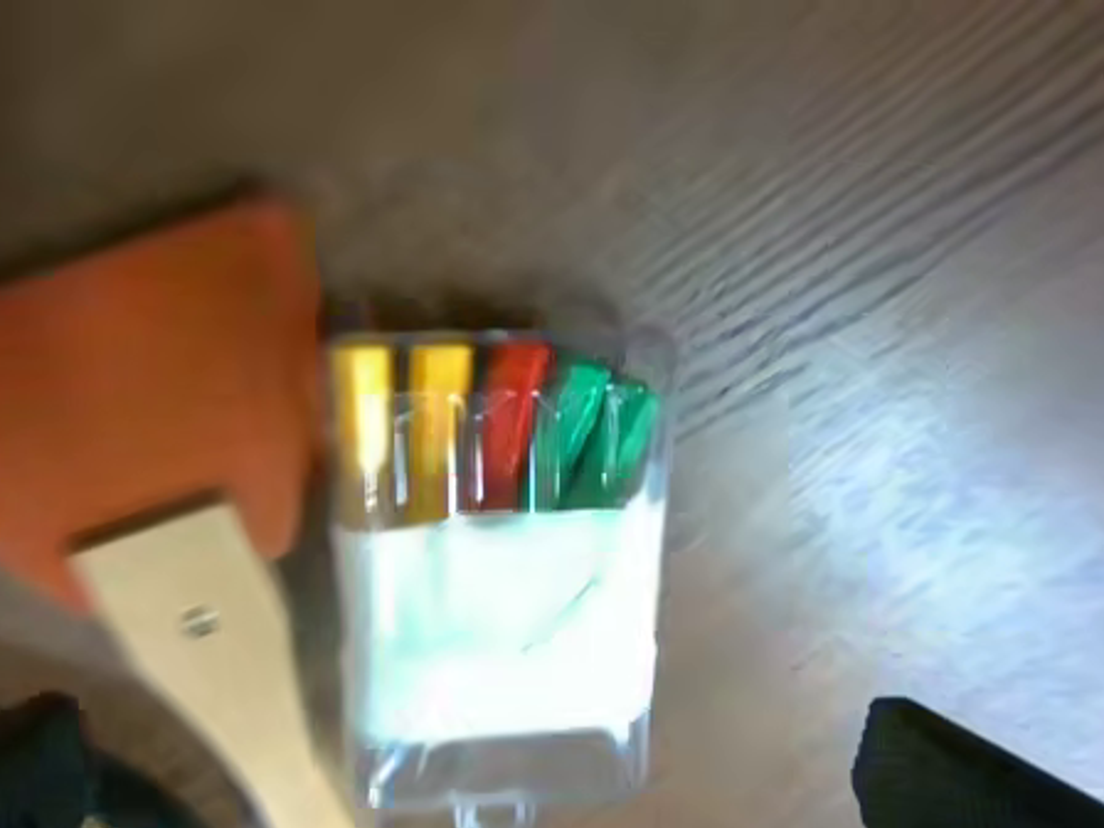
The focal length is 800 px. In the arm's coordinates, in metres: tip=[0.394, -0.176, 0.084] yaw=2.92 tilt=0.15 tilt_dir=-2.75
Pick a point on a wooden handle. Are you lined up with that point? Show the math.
Wooden handle: pixel (215, 669)
Spot straight below the gripper: (422, 489)
Offset right in the image ≈ -0.050 m
Offset up in the image ≈ -0.052 m
Image right, in the arm's axes = (cos(yaw), sin(yaw)) = (cos(2.92), sin(2.92)) = (-0.976, 0.220)
Image up, in the arm's axes = (-sin(yaw), cos(yaw)) = (-0.220, -0.976)
Move = offset right × image right + offset up × image up = -0.050 × (-0.976, 0.220) + (-0.052) × (-0.220, -0.976) = (0.060, 0.040) m
New position = tip + move = (0.394, -0.176) + (0.060, 0.040) = (0.454, -0.136) m
Length of the move = √(0.060² + 0.040²) = 0.072 m
Lined up (within 0.02 m)? 0.072 ≥ 0.02, so no
